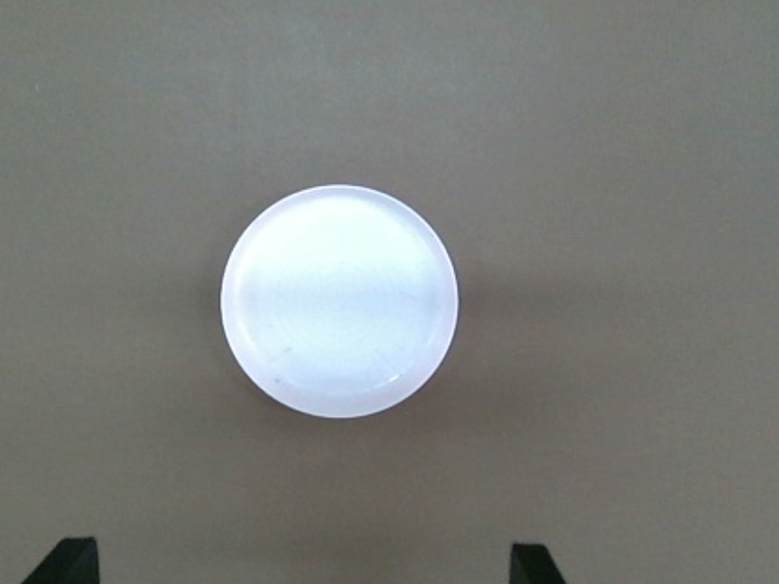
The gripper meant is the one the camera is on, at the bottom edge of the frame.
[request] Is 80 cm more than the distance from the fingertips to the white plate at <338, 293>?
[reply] Yes
